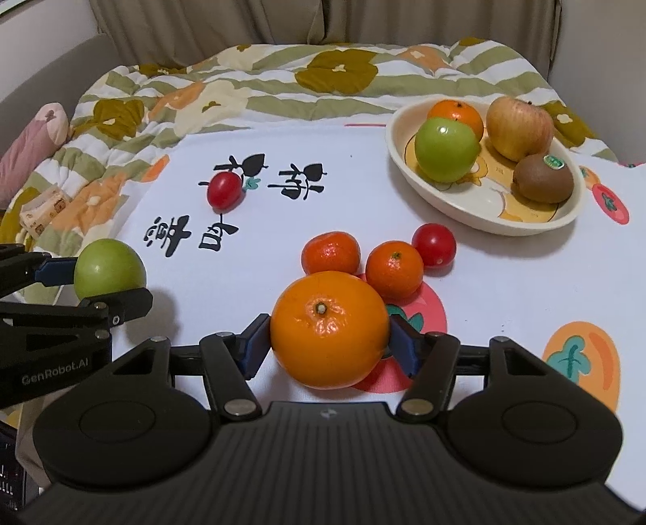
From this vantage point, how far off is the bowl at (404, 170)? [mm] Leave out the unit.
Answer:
216
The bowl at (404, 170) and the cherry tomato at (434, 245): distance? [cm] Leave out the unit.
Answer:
6.5
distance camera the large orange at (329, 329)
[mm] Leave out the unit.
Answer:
115
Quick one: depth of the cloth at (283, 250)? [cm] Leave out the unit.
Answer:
22.5
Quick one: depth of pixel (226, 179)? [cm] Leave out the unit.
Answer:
25.1
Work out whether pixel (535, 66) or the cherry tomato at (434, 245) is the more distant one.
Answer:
pixel (535, 66)
